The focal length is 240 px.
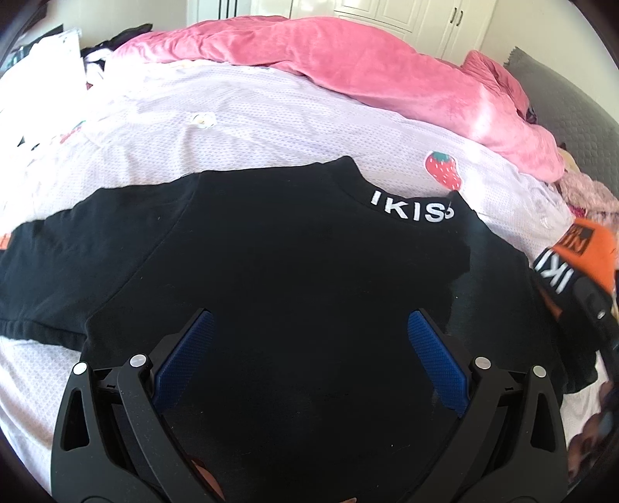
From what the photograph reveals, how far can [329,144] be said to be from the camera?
24.6cm

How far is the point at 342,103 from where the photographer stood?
0.310m

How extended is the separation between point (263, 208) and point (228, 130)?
0.441 feet

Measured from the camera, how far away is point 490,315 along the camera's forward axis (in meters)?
0.154

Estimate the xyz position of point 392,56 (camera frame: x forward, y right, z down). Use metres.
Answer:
(0.299, 0.146, -0.333)

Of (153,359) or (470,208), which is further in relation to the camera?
(470,208)

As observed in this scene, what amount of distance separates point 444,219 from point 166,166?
0.276 meters

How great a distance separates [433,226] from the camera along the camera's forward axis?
0.199m

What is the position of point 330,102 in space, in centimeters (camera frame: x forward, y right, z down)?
(30.6, 3.1, -21.3)

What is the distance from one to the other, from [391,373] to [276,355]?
6.9 cm

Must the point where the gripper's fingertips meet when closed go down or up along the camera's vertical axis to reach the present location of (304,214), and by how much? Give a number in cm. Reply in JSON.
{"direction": "up", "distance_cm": 5.8}

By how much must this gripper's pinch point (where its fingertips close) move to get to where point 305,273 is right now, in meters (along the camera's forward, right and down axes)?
(0.018, -0.002, -0.018)

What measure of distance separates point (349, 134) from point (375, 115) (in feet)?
0.286

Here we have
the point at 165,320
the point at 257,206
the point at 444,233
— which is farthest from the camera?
the point at 444,233

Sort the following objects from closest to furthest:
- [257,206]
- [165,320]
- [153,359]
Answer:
[153,359]
[165,320]
[257,206]

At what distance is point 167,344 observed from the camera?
2.98 inches

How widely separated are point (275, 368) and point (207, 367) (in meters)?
0.036

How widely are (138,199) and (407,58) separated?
45.2 cm

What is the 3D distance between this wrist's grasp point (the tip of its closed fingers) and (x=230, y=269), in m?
0.053

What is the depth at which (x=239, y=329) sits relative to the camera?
12.1cm

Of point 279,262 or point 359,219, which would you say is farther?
point 359,219

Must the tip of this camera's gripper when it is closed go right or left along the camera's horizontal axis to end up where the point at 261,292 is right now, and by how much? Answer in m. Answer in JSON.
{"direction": "left", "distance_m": 0.028}

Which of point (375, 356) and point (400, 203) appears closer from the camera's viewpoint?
point (375, 356)

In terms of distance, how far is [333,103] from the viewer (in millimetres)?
305

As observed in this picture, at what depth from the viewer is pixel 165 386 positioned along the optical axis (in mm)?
60

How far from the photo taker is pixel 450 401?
0.196 feet

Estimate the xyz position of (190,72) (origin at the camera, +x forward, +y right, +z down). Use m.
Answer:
(0.318, -0.223, -0.327)
